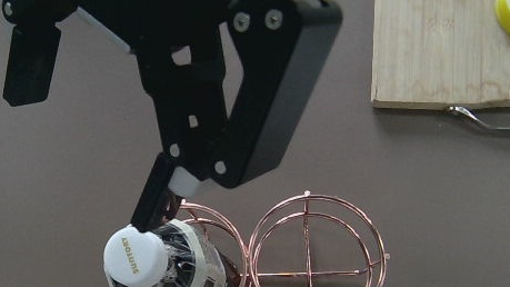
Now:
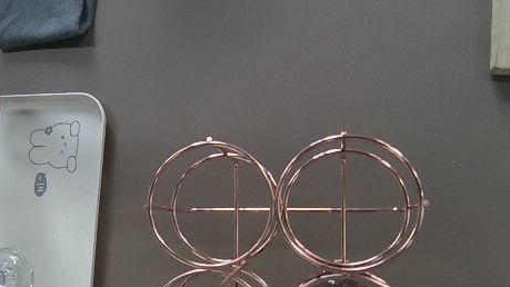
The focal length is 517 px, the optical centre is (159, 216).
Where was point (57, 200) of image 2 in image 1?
out of view
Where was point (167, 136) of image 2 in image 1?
[48, 165]
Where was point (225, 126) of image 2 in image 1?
[109, 156]
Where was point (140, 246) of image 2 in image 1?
[16, 286]
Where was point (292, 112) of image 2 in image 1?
hidden
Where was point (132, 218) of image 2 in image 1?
[8, 255]
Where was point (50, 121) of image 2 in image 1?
out of view
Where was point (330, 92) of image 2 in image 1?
hidden
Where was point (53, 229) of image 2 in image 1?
out of view
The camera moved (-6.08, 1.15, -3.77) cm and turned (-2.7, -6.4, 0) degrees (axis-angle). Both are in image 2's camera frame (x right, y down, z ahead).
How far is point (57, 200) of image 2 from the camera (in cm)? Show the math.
Same point in image 1: out of view, so can't triangulate
Depth by eye ≈ 58.2 cm
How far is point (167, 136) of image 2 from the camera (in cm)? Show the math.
Same point in image 1: (48, 165)
Lens distortion: small
Corrected for the turn = (48, 165) rotated by (2.7, 6.4, 0) degrees = (107, 141)
Disparity in x = 107 - 167 = -60 px
Pixels from centre = 107 - 159 = -52 px
Depth = (focal length · move right - pixels from centre · move ahead) / disparity = (517 · (-6.08) - (-52) · (-3.77)) / (-60) = (-3143.36 - 196.04) / (-60) = -3339.4 / (-60) = 55.7 cm
